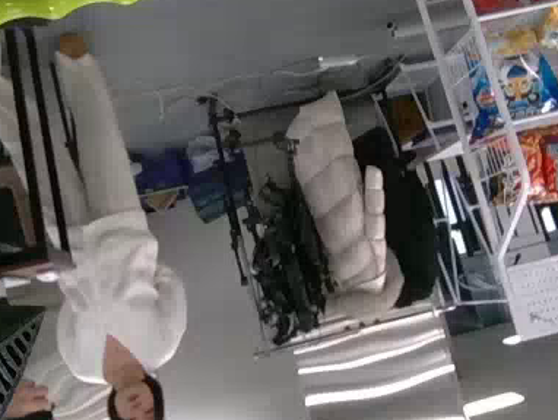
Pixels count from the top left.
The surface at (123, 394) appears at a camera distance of 84.5in.
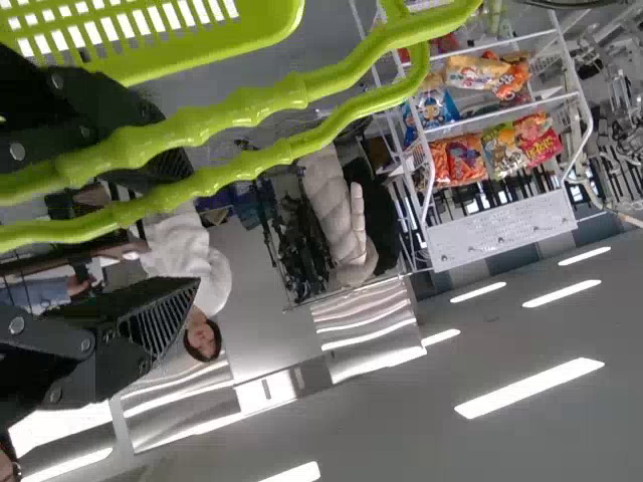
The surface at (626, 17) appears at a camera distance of 118.0in.
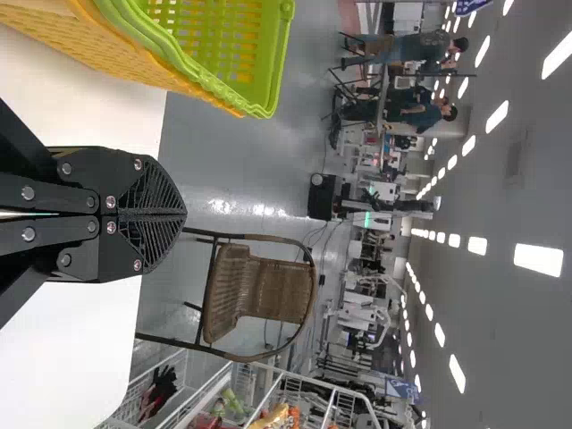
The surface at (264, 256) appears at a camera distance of 127.5in.
